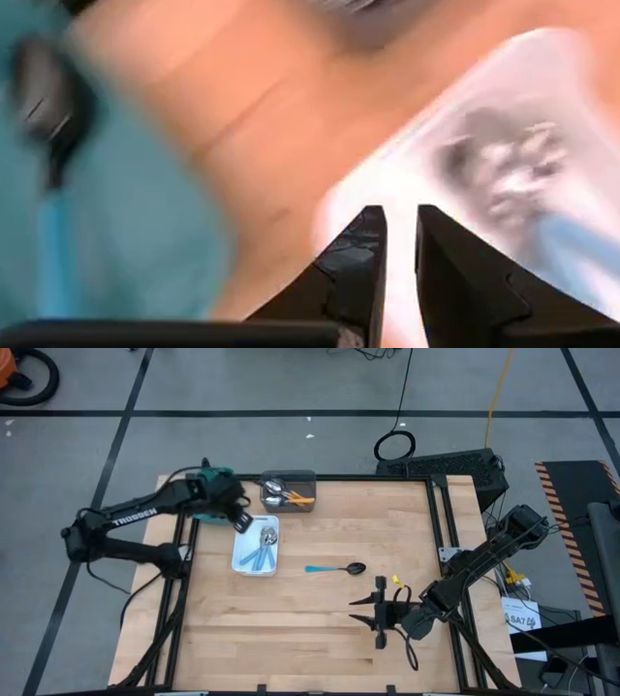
### Estimate depth: the black bowl at <58, 101>. Roughly is fine.
about 259 mm

### Need the left-right offset of the black bowl at <58, 101> wrt the fingertips. Roughly is fine.
175 mm left

